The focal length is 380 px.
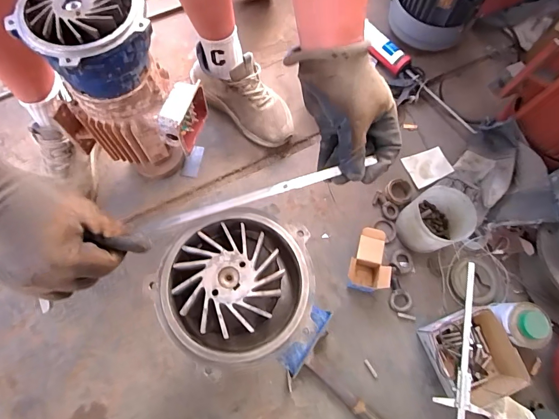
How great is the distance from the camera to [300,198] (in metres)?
0.873

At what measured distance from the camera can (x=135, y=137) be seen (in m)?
0.645

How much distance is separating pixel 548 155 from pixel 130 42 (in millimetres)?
840

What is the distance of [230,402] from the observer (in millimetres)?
757

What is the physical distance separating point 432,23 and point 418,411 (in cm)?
87.2

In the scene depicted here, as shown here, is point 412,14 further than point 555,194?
Yes

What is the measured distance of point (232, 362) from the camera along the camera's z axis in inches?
14.40

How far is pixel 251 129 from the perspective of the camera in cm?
87.8

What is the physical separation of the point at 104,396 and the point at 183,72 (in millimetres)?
777

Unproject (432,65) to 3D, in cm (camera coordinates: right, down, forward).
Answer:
(42.6, -40.3, 102.9)

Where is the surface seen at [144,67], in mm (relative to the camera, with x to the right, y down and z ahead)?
(-211, -223, 576)

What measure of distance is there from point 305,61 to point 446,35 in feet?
2.314

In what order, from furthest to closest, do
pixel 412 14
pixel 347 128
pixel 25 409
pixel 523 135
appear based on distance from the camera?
pixel 412 14
pixel 523 135
pixel 25 409
pixel 347 128

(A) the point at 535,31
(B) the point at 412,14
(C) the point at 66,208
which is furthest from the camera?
(A) the point at 535,31

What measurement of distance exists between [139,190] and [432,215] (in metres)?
0.674

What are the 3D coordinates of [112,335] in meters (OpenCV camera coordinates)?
(-0.341, 0.257, 0.778)

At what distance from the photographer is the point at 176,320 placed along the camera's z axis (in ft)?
1.214

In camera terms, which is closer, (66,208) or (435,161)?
(66,208)

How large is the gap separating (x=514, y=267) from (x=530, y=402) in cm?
26.6

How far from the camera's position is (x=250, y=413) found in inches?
29.80

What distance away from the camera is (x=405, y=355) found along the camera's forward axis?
79.4cm

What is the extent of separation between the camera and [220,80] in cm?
83.7
